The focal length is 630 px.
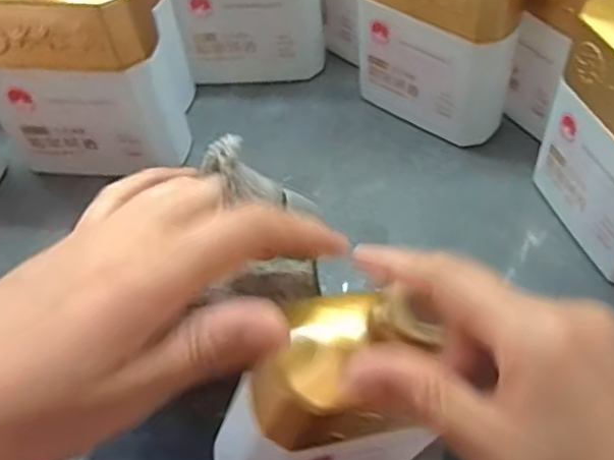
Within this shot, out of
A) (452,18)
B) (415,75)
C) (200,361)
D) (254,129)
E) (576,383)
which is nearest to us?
(576,383)

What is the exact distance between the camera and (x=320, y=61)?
0.51 meters

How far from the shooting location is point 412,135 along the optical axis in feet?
1.51

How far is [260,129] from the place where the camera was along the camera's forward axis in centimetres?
47.9

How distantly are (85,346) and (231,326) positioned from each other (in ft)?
0.14

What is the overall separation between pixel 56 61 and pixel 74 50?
0.02 metres

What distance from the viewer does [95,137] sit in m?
0.43

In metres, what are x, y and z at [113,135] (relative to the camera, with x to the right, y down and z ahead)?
(-0.123, -0.062, 0.429)

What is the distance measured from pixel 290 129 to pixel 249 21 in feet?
0.28

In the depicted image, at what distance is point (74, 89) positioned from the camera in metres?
0.40

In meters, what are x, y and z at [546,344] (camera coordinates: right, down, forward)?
(0.074, 0.035, 0.186)

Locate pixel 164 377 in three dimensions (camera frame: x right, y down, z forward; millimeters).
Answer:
(-43, 45, 204)

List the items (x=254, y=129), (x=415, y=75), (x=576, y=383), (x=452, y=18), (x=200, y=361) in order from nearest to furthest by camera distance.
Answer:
(x=576, y=383)
(x=200, y=361)
(x=452, y=18)
(x=415, y=75)
(x=254, y=129)

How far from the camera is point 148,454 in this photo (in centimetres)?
37.5

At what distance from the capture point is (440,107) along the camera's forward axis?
0.43 metres

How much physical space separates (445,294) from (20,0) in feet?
0.97

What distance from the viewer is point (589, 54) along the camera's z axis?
31.6cm

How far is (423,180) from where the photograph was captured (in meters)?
0.44

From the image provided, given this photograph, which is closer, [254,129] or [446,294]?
[446,294]

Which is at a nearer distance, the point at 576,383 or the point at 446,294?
the point at 576,383

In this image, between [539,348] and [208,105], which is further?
[208,105]

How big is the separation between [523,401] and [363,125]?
1.037ft

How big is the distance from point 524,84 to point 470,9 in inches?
3.64
